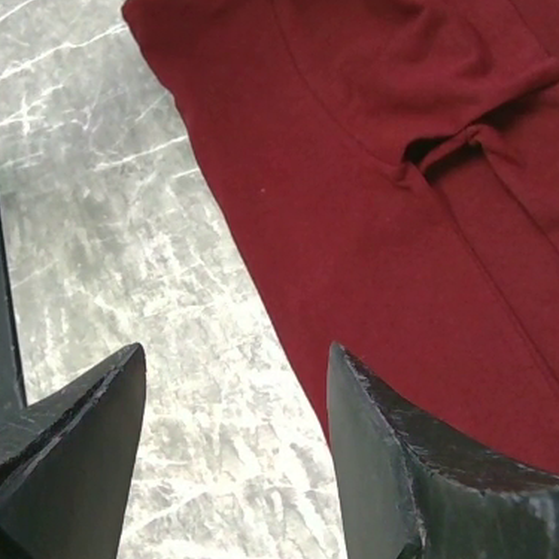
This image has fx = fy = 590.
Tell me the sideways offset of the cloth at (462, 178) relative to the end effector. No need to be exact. The horizontal offset in the image from the tool tip to the cloth at (462, 178) is 12 cm right.
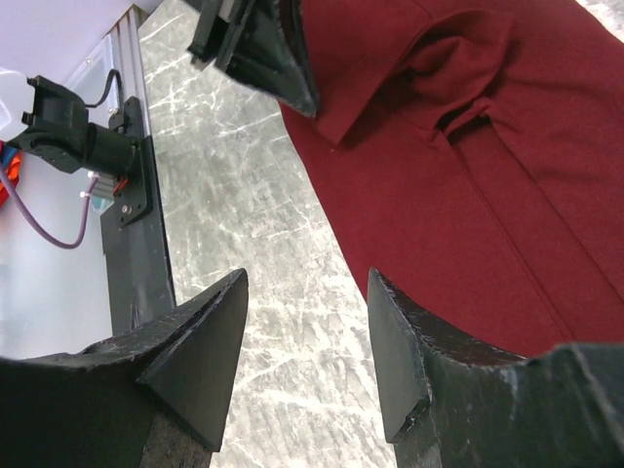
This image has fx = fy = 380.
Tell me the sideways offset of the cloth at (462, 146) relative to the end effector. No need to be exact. The horizontal offset in the image from the tool tip to the cloth at (462, 146) is 11 cm right.
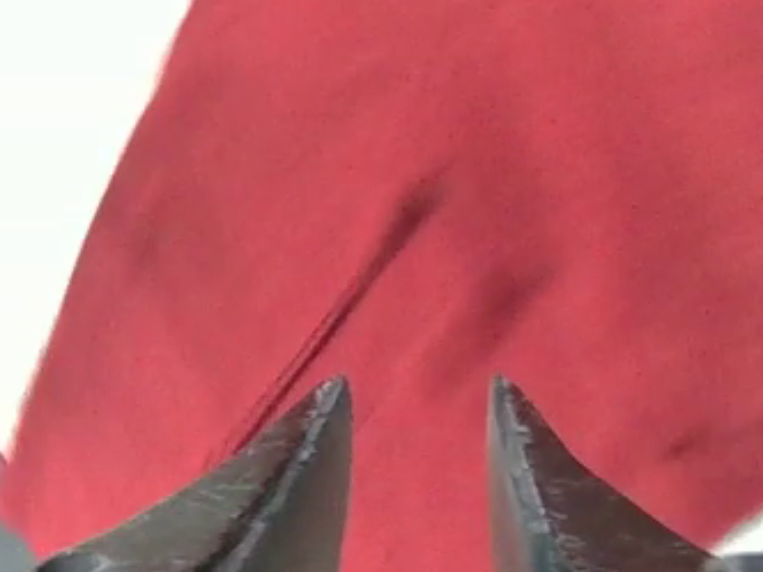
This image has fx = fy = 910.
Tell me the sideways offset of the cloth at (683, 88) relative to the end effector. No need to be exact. The horizontal offset in the image from the tool tip to the cloth at (683, 88) is 5 cm right.
